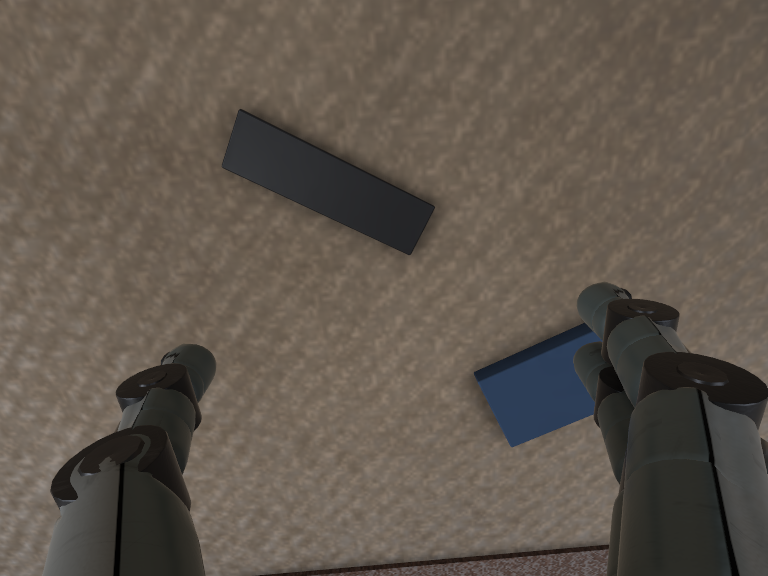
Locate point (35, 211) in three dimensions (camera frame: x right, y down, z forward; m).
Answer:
(-0.313, -0.069, 0.308)

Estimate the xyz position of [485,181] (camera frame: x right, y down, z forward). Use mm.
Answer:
(91, -96, 308)

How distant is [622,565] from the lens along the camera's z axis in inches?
1.64

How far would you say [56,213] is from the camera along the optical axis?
309 millimetres

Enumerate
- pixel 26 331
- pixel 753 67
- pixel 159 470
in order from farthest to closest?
pixel 26 331 > pixel 753 67 > pixel 159 470

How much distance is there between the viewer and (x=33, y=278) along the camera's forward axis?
12.96 inches

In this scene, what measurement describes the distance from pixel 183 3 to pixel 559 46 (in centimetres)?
29.4

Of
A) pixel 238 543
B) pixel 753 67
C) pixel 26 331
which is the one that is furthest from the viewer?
pixel 238 543

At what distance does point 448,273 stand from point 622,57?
224 mm

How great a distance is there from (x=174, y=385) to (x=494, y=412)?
0.341m

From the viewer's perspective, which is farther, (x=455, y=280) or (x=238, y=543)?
(x=238, y=543)

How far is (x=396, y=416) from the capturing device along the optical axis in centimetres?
39.3

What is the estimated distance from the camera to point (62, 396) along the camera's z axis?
1.228 feet

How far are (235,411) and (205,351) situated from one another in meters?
0.303

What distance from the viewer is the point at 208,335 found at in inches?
13.91

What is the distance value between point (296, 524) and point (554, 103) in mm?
554

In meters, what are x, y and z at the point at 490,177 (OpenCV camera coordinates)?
(0.095, -0.099, 0.307)

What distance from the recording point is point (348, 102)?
285mm

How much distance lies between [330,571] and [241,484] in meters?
0.187

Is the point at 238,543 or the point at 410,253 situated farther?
the point at 238,543

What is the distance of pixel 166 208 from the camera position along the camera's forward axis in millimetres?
310

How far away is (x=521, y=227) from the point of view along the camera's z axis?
323 millimetres

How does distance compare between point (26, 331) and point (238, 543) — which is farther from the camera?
point (238, 543)
